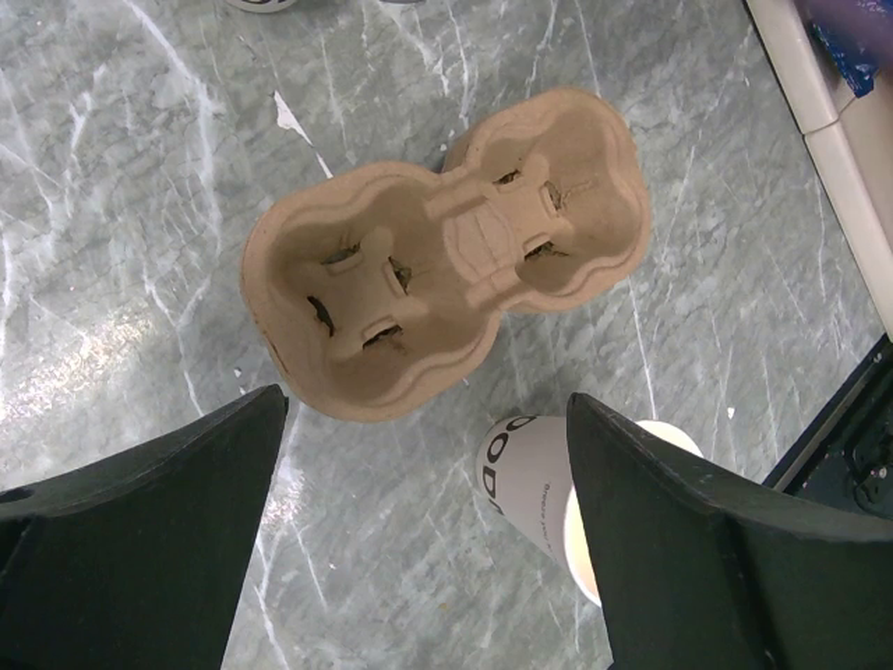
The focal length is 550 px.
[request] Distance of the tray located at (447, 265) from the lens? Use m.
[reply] 0.260 m
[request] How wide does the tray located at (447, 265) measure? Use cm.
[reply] 9.1 cm
